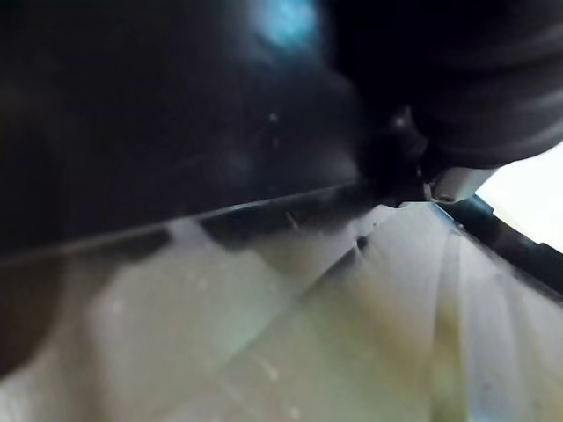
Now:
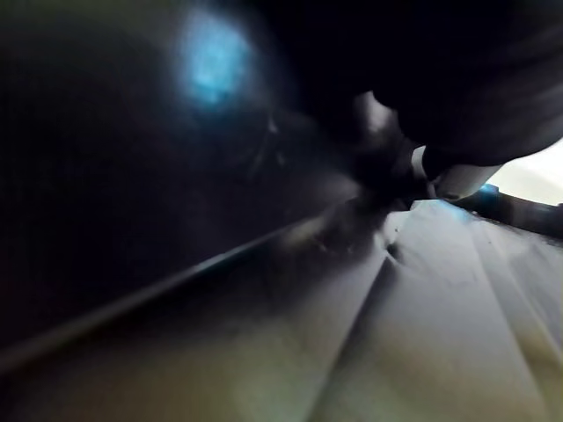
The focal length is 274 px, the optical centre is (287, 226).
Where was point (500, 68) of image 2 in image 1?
[373, 121]
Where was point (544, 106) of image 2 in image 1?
[405, 149]
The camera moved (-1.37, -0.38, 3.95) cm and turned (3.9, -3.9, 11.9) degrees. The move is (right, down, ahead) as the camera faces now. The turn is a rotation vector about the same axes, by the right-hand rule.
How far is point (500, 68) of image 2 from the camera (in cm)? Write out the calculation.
Same point in image 1: (373, 121)
Lens distortion: small
Corrected for the turn = (373, 121) rotated by (-3.9, 3.9, -11.9) degrees = (370, 123)
Disparity in x = 370 - 500 = -130 px
Pixels from centre = 370 - 287 = 83 px
Depth = (focal length × move right - pixels from centre × move ahead) / disparity = (274 × (-1.37) - 83 × 3.95) / (-130) = (-375.38 - 327.85) / (-130) = -703.23 / (-130) = 5.4 cm
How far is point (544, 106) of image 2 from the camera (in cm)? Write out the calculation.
Same point in image 1: (405, 149)
Lens distortion: small
Corrected for the turn = (405, 149) rotated by (-3.9, 3.9, -11.9) degrees = (408, 142)
Disparity in x = 408 - 544 = -136 px
Pixels from centre = 408 - 287 = 121 px
Depth = (focal length × move right - pixels from centre × move ahead) / disparity = (274 × (-1.37) - 121 × 3.95) / (-136) = (-375.38 - 477.95) / (-136) = -853.33 / (-136) = 6.3 cm
